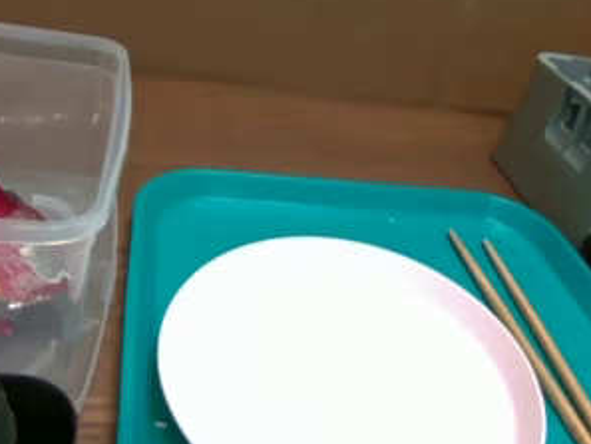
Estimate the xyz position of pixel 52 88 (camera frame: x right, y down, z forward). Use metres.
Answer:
(-0.136, -0.075, 0.366)

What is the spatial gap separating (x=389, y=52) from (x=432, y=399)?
1.281 ft

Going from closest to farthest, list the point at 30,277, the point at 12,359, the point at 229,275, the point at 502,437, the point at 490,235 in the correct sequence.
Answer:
the point at 30,277, the point at 12,359, the point at 502,437, the point at 229,275, the point at 490,235

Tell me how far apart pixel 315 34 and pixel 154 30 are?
147 mm

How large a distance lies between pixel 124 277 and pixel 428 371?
6.75 inches

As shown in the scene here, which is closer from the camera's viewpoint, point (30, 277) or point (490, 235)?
point (30, 277)

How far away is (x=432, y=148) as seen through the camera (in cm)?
58.5

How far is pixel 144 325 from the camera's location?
1.081 ft

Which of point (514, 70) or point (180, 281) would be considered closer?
point (180, 281)

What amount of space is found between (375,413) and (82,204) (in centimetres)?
21.0

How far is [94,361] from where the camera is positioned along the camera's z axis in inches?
12.07

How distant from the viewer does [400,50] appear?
62.3 centimetres

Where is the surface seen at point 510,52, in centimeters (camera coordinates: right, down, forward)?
(22.0, -17.3, 64.3)

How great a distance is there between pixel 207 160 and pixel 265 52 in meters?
0.162

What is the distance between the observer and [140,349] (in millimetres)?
317

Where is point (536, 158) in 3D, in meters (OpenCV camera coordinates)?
(0.204, -0.054, 0.536)

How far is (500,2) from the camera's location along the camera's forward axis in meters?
0.611

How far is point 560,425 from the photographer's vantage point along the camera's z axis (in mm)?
332

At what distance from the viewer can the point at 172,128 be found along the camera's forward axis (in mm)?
520

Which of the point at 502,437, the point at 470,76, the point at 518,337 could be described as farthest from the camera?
the point at 470,76

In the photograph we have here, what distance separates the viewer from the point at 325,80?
0.626 metres

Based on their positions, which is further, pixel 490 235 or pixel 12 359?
pixel 490 235

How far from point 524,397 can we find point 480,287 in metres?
0.103
